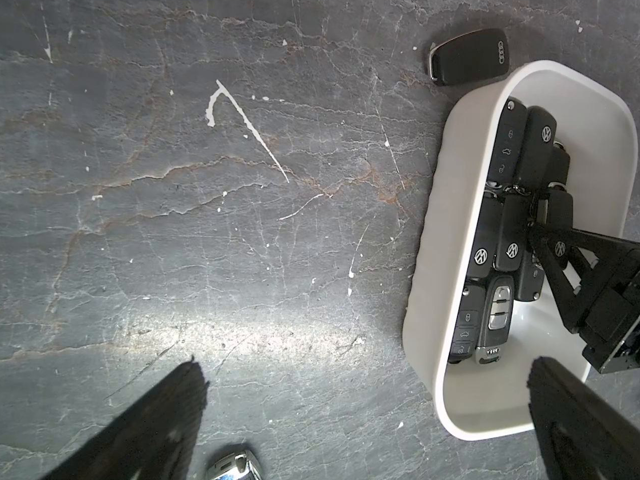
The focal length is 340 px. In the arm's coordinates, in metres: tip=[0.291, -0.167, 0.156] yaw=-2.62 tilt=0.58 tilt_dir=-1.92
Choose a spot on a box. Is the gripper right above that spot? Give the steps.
Box: at (439, 195)
Spot straight below the gripper: (269, 253)
Gap right in the picture ≈ 0.118 m
Gap up in the picture ≈ 0.031 m
Picture right, in the arm's axes = (cos(yaw), sin(yaw)) = (cos(-2.62), sin(-2.62)) = (-0.867, -0.498)
Picture up, in the arm's axes = (-sin(yaw), cos(yaw)) = (0.498, -0.867)
Move = gap right × picture right + gap up × picture up = 0.118 × (-0.867, -0.498) + 0.031 × (0.498, -0.867) = (-0.087, -0.086) m
New position = tip + move = (0.291, -0.167) + (-0.087, -0.086) = (0.204, -0.253) m
Distance to move = √((-0.087)² + (-0.086)²) = 0.122 m
Lined up (within 0.02 m)? 0.122 ≥ 0.02, so no
